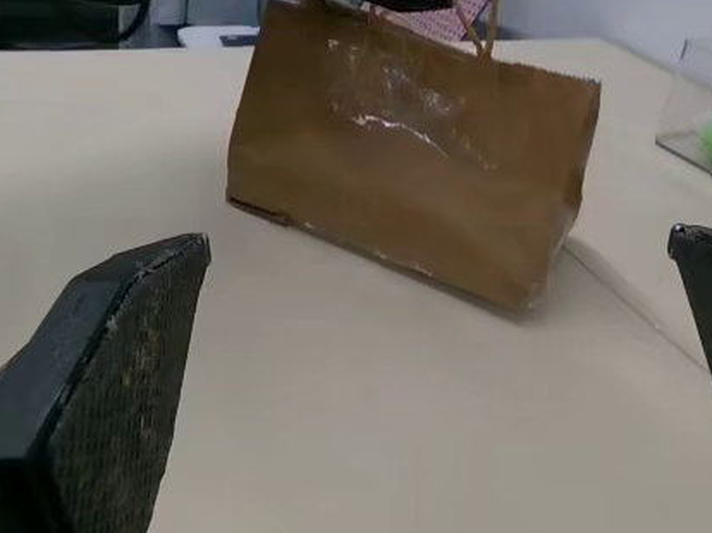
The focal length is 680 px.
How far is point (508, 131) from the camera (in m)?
0.347
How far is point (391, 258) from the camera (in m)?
0.377
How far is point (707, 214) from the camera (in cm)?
48.4
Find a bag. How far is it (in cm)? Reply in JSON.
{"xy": [427, 155], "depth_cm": 36.1}
